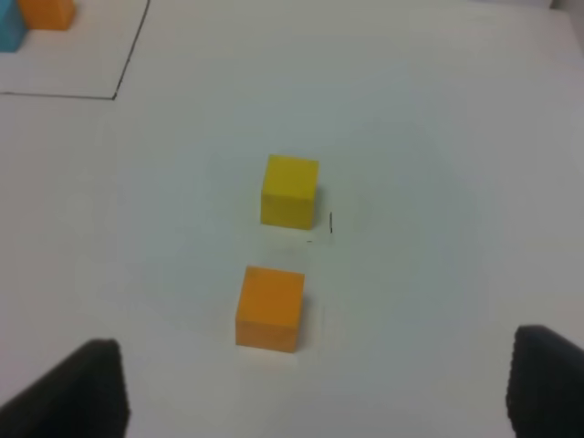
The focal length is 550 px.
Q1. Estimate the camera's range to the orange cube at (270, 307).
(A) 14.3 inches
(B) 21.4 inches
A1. A

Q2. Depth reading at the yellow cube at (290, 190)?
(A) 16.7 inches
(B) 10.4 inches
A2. A

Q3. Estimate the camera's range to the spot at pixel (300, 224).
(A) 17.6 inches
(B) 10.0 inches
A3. A

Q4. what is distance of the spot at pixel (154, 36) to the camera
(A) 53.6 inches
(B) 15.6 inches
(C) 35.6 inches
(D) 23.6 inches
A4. D

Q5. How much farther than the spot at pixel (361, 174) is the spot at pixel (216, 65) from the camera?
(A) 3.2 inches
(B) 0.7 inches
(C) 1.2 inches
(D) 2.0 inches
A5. A

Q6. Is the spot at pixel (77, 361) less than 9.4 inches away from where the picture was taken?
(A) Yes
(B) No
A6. A

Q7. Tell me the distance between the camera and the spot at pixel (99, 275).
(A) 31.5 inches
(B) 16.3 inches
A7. B

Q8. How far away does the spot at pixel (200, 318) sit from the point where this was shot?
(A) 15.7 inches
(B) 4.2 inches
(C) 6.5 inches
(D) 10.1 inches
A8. A

